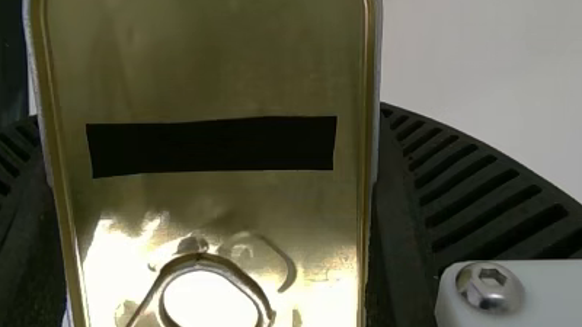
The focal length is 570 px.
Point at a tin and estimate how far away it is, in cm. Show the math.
Location: (207, 39)
Edge pixels: (47, 167), (376, 167)
Span in the image = 376 - 47 = 329 px
Physical span: about 5.3 cm
Depth = focal length * physical span / span in the image = 570 * 5.3 / 329 = 9.2 cm
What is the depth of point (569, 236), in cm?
7.6
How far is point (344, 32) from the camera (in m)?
0.090
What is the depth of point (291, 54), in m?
0.090
